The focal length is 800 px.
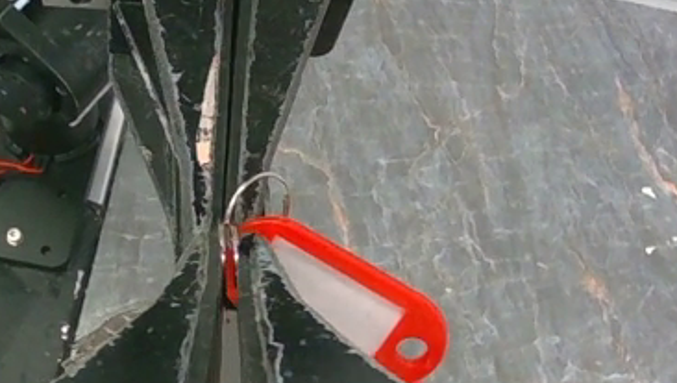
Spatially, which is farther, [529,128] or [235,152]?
[529,128]

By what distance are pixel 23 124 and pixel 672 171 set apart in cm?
46.8

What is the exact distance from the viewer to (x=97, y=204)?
50.2 cm

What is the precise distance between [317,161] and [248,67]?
1.324ft

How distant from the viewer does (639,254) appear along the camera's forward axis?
0.590 meters

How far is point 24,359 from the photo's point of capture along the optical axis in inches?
17.70

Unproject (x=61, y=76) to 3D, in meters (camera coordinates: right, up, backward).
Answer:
(-0.142, 0.059, -0.394)

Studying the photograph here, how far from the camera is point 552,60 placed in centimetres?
65.2

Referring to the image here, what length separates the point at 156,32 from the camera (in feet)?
0.493

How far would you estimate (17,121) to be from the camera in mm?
423

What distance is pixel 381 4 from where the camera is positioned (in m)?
0.637

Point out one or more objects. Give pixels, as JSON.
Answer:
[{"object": "keyring", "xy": [350, 304]}]

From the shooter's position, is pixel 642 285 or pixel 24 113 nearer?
pixel 24 113

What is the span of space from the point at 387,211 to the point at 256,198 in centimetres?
39.4

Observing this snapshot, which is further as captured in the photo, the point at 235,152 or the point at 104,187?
the point at 104,187

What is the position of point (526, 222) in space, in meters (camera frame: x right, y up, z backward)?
(0.128, -0.021, -0.578)

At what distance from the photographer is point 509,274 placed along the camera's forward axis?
1.827 ft

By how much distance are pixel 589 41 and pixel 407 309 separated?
56.0 centimetres
